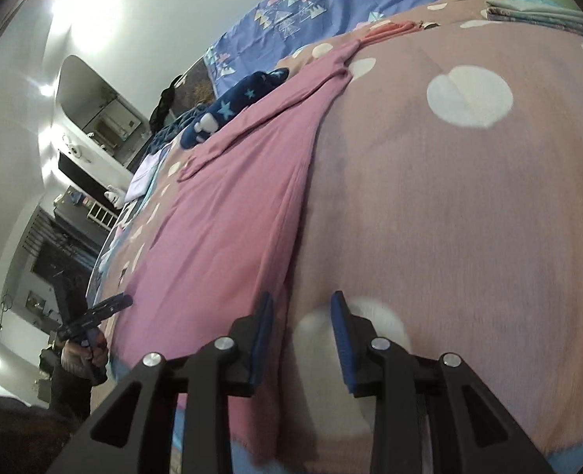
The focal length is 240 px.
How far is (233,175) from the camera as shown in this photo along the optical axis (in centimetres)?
28.6

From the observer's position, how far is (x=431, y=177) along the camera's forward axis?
0.368 feet

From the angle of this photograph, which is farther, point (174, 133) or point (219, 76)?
point (174, 133)

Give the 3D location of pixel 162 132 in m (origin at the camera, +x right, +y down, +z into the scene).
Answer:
(-0.829, -0.663, 1.277)

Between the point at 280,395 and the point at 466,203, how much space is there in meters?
0.13

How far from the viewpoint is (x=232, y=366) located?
0.07 metres

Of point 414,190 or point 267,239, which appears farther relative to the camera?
point 267,239

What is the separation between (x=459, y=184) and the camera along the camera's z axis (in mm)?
99

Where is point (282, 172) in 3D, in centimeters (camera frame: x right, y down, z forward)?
(-0.8, -5.9, 21.4)

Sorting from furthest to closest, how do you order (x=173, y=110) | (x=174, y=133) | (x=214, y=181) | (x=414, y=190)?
(x=173, y=110)
(x=174, y=133)
(x=214, y=181)
(x=414, y=190)

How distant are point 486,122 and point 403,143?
5.9 centimetres

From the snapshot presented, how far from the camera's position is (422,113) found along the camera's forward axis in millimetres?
133

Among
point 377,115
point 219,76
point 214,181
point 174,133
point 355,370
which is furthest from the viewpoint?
point 174,133

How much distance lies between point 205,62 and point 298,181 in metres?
1.44

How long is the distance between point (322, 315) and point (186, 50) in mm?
1769

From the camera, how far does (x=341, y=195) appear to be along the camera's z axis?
15.1 cm

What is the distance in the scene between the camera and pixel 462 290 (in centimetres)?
7.9

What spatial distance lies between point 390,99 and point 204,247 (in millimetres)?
227

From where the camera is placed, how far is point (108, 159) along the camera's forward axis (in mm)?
2411

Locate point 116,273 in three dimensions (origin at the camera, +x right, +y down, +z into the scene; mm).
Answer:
(-558, 116, 610)

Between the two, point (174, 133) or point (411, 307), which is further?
point (174, 133)

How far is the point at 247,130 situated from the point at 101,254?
0.99 m

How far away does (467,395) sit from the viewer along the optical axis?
4.6 centimetres
